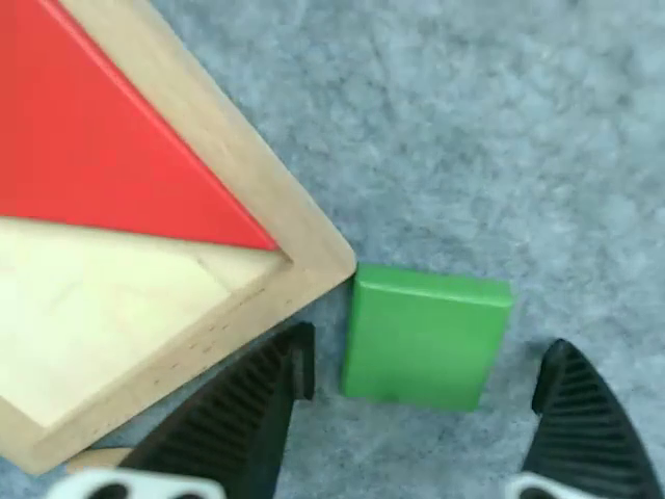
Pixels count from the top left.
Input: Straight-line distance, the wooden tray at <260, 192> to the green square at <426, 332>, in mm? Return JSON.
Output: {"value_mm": 50}
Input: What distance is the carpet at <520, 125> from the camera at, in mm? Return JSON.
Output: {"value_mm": 96}
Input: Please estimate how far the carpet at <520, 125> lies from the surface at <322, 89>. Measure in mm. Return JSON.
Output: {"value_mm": 41}
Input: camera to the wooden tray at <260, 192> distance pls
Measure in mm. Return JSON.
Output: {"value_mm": 96}
